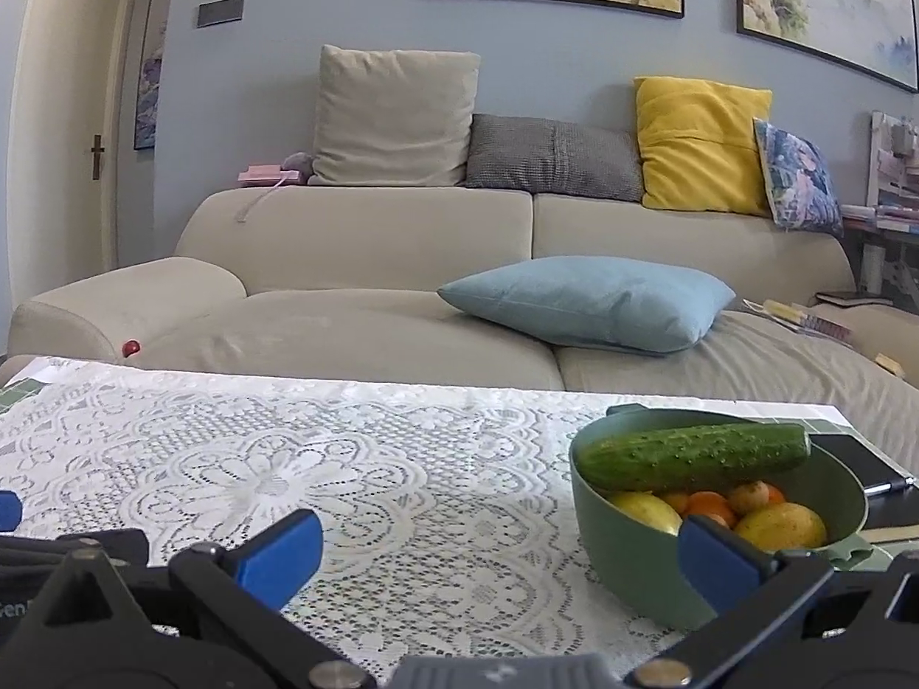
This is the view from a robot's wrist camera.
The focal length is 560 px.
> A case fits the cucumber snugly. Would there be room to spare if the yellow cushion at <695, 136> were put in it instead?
no
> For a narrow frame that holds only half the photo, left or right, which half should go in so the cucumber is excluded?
left
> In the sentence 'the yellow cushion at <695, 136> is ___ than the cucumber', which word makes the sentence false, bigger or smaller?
smaller
